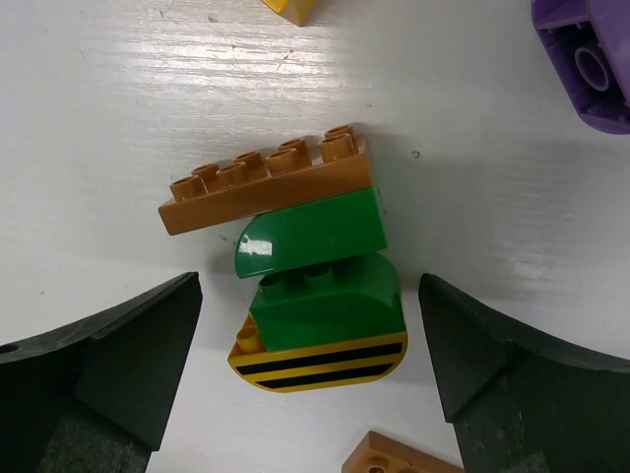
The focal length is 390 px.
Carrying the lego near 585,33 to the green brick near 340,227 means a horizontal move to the left in the frame.
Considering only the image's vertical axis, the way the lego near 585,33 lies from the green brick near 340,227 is up.
